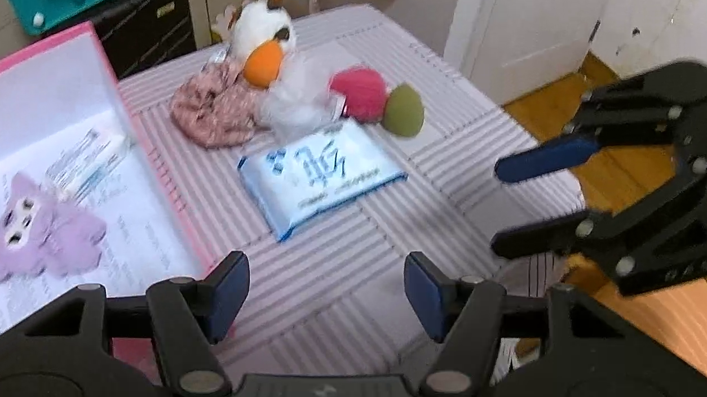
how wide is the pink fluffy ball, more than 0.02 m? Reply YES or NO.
YES
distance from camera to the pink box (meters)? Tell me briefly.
The pink box sits about 0.339 m away.
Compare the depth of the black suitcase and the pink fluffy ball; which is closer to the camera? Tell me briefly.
The pink fluffy ball is closest.
